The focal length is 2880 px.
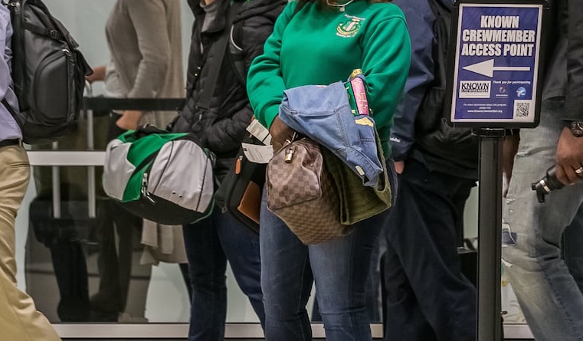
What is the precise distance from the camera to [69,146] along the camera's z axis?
14.1 meters

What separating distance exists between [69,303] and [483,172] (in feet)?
19.1

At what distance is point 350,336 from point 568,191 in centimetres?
99

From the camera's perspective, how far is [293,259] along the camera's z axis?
395 inches

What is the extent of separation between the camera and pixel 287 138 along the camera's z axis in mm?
9768

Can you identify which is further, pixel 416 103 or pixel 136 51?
pixel 136 51

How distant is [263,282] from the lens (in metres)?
10.2

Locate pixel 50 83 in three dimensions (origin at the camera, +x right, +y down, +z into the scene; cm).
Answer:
(-85, -31, 1013)

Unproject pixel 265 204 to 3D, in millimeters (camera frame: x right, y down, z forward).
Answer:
(-91, 121, 10142)

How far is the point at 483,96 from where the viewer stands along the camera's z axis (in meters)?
8.46

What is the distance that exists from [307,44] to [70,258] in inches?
179

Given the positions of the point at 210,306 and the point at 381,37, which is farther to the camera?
the point at 210,306

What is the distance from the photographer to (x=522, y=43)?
8504mm

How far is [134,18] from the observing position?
1406 centimetres

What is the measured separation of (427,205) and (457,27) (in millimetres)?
3062

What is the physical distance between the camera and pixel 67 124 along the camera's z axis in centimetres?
1036

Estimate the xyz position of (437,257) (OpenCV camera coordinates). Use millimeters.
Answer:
(577, 342, 11373)

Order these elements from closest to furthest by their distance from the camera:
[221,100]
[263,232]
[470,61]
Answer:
[470,61] → [263,232] → [221,100]

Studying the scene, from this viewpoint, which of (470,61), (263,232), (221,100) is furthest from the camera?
(221,100)

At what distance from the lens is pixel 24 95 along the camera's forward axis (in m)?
10.2

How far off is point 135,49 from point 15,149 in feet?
12.8

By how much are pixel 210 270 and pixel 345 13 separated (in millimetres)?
3081

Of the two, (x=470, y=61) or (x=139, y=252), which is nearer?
(x=470, y=61)
